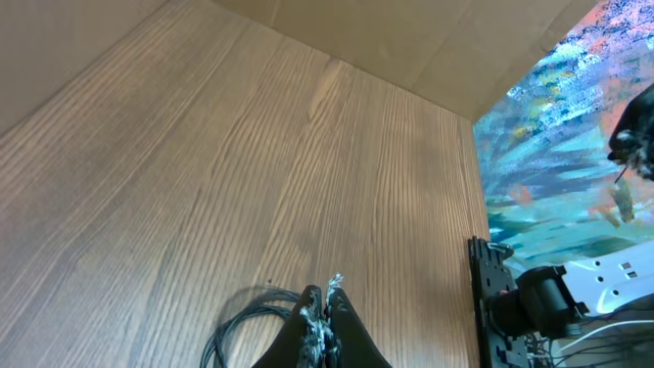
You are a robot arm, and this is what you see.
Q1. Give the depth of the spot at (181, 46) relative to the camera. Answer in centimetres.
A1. 66 cm.

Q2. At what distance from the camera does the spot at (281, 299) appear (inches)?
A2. The spot at (281, 299) sits about 18 in away.

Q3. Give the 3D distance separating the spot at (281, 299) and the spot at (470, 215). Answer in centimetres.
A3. I get 44 cm.

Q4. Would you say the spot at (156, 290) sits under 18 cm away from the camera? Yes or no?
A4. no

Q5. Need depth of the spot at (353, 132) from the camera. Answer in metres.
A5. Roughly 0.70 m from the viewpoint.

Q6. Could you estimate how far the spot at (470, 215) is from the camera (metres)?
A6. Roughly 0.69 m from the viewpoint.

